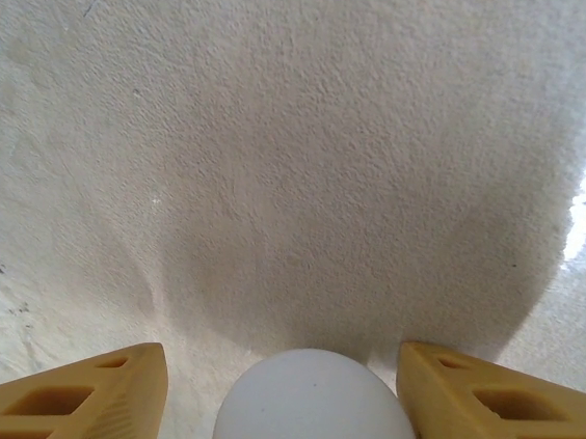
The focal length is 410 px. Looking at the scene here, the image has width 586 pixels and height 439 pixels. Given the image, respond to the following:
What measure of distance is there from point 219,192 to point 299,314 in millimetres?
34

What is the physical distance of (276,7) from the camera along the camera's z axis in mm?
53

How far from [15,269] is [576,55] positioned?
123 millimetres

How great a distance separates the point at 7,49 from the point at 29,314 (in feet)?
0.270

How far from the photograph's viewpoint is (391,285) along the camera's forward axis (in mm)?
80

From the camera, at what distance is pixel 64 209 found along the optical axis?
0.085 meters

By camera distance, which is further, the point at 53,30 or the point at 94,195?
the point at 94,195

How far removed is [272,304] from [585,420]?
0.186ft

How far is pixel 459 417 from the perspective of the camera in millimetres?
66

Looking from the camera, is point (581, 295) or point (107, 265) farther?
point (107, 265)

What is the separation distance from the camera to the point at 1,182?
0.275 ft

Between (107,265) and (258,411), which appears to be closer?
(258,411)

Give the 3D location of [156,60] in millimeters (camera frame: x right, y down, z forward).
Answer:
(-21, -24, 60)

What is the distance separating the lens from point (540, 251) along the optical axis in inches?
2.67

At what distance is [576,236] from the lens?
6.5cm

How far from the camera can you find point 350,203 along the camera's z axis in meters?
0.070

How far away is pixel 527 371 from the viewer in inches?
3.42

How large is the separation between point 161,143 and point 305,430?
0.054 metres

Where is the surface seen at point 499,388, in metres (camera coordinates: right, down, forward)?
(0.036, 0.029, 0.072)

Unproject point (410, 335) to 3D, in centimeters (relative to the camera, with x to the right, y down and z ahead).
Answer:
(2.5, 2.5, 8.8)

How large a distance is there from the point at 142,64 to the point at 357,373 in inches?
2.60
